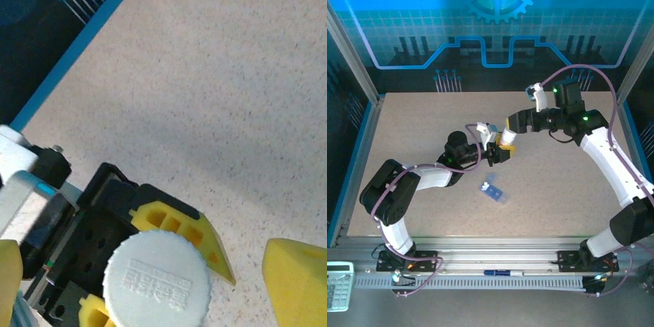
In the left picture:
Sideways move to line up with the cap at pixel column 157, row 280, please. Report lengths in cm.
0.6 centimeters right

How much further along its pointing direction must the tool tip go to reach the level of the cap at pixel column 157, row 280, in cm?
1.3 centimeters

